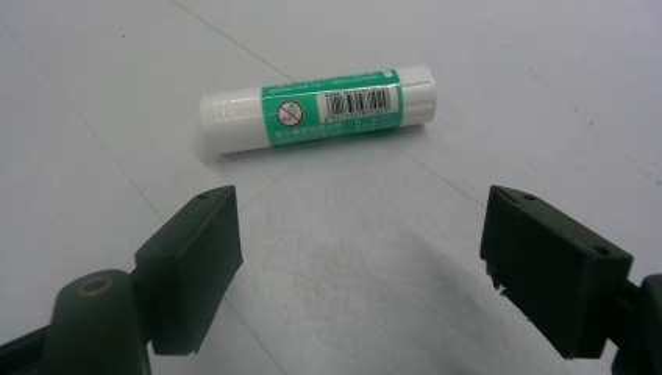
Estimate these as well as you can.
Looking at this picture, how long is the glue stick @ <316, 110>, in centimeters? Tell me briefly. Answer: Lengthwise, the glue stick @ <316, 110> comes in at around 9.6 cm.
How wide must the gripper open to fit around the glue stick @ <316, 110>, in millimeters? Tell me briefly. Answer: The width of the glue stick @ <316, 110> is 23 mm.
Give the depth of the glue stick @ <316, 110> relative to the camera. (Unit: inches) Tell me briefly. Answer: The glue stick @ <316, 110> is at a depth of 5.4 in.
